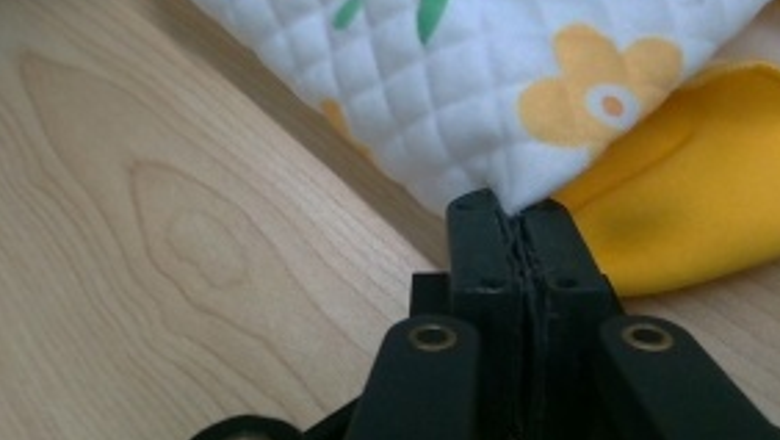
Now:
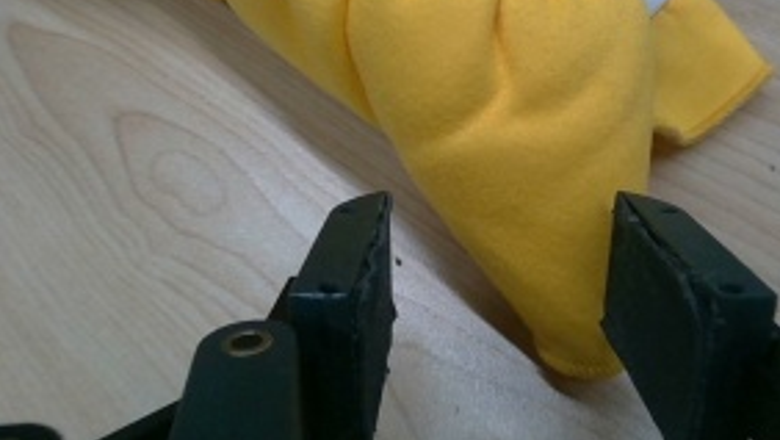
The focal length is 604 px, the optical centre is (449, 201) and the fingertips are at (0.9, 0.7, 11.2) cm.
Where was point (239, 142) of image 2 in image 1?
[263, 203]
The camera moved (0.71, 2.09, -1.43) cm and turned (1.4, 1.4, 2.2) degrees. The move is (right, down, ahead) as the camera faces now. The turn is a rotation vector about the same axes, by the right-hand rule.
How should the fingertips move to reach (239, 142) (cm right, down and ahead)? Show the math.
In image 1: (263, 203)
Lens distortion: small
Without the rotation = (263, 203) rotated by (-1.4, -1.4, -2.2) degrees = (247, 225)
Shift in y = 225 - 142 = 83 px
Pixels from centre = 225 - 201 = 24 px
Depth = (focal length * move down - pixels from centre * move ahead) / shift = (604 * 2.09 - 24 * (-1.43)) / 83 = (1262.36 - (-34.32)) / 83 = 1296.68 / 83 = 15.6 cm
Right of the camera = (x - centre x) * depth / focal length = (239 - 449) * 15.6 / 604 = -5.4 cm
Down from the camera = (y - centre y) * depth / focal length = (142 - 201) * 15.6 / 604 = -1.5 cm
From the fingertips = (right, down, depth) - fingertips = (-5.4, -1.5, 15.6) - (0.9, 0.7, 11.2) = (-6.3, -2.2, 4.4) cm
Between the fingers? no
